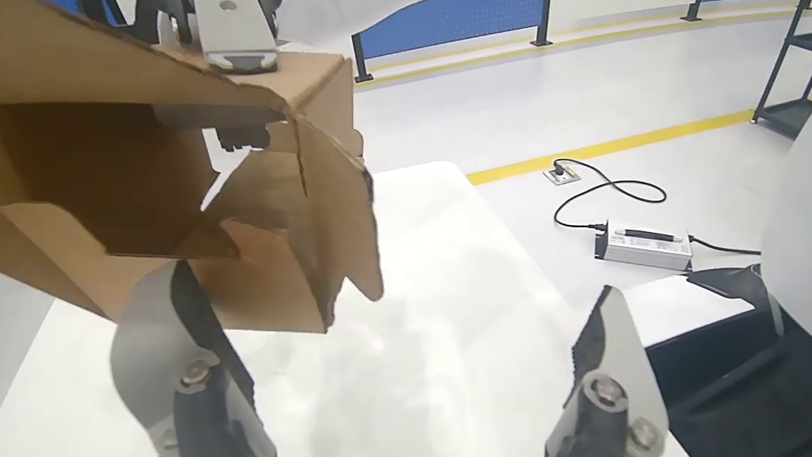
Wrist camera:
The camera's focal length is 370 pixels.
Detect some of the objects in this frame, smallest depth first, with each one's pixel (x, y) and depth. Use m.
1. silver power adapter: [617, 242], 1.202 m
2. floor power socket: [566, 175], 1.617 m

